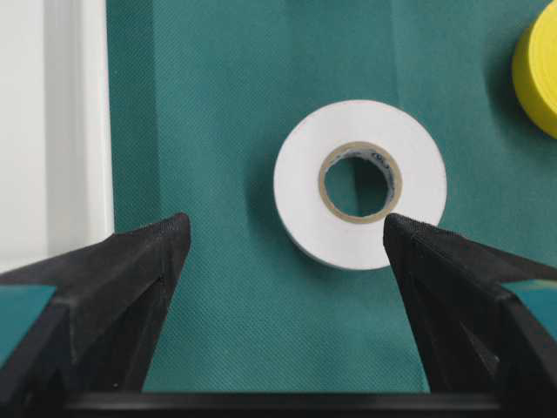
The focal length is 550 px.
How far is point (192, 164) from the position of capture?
0.850ft

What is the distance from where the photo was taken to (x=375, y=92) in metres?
0.266

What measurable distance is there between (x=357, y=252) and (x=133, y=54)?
14.2 centimetres

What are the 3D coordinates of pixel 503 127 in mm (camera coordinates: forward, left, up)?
(264, -112, 37)

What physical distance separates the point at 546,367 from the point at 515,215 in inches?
7.49

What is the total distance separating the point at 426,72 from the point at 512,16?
0.175ft

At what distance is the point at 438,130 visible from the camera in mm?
264

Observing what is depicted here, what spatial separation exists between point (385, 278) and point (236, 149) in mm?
91

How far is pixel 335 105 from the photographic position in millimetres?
246

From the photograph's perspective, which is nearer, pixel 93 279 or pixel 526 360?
pixel 526 360

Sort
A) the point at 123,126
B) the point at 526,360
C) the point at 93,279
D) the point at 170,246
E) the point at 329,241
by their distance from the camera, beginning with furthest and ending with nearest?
1. the point at 123,126
2. the point at 329,241
3. the point at 170,246
4. the point at 93,279
5. the point at 526,360

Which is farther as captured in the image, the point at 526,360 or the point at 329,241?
the point at 329,241

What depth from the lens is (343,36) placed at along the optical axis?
27.1 cm

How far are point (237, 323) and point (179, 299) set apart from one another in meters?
0.028

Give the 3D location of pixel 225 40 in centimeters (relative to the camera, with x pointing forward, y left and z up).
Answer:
(26.9, 2.1, 8.0)

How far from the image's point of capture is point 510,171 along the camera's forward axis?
26.1 centimetres

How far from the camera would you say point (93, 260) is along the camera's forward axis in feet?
0.388

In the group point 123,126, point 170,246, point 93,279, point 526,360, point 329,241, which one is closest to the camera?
point 526,360

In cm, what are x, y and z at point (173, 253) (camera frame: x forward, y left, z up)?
(15.1, 2.6, -1.3)

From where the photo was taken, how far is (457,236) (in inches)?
5.20

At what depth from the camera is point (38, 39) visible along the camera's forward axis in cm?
26.8

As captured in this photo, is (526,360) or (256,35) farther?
(256,35)
